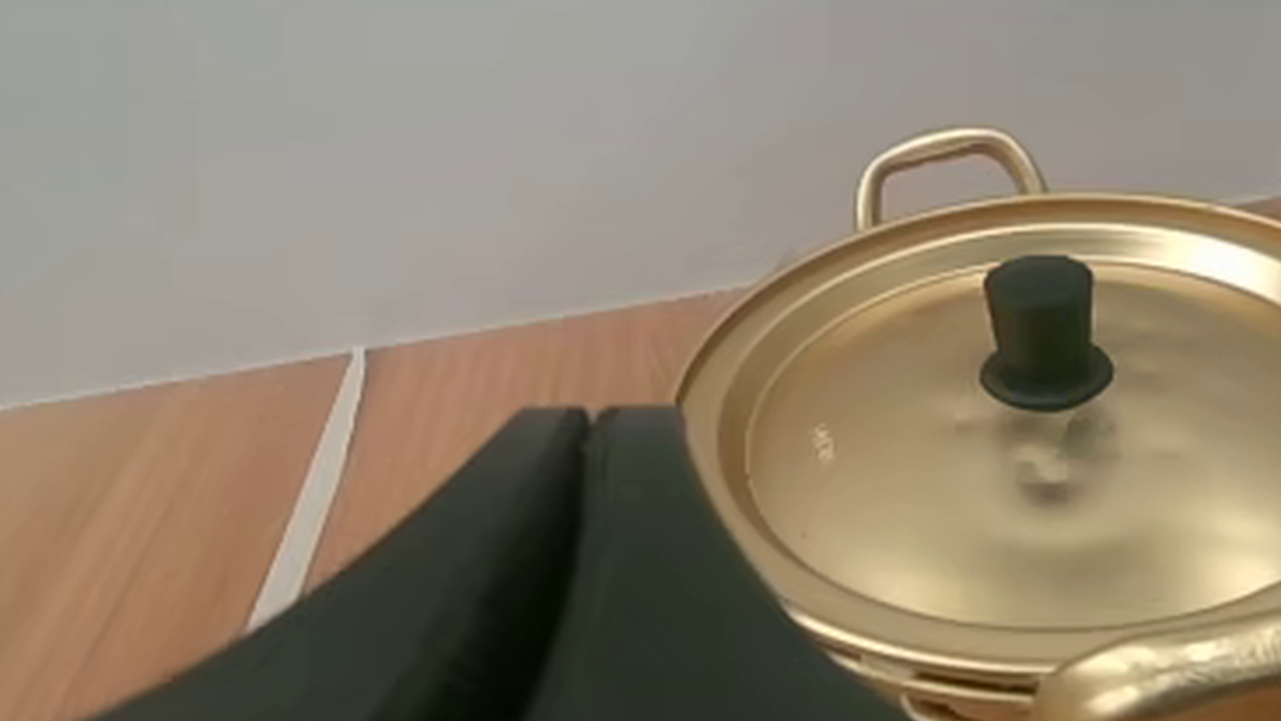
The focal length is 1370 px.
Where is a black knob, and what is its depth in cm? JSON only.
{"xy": [1048, 369], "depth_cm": 28.5}
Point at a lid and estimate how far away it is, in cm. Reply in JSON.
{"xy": [1006, 439], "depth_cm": 27.8}
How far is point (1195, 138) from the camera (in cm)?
50.2
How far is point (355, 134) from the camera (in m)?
0.485
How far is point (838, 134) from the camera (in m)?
0.495
